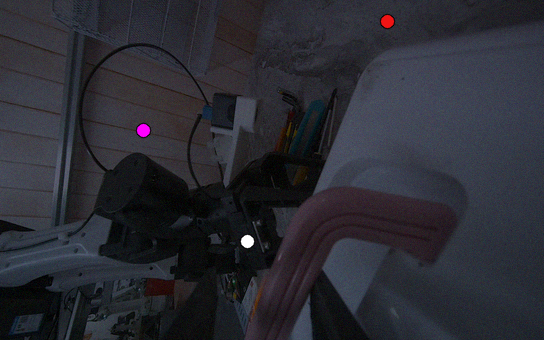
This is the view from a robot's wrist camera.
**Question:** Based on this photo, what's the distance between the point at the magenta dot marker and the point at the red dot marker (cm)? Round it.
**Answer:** approx 64 cm

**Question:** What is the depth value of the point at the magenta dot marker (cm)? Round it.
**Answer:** Depth: 60 cm.

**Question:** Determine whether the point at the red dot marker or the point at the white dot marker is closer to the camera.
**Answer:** The closer one is the point at the white dot marker.

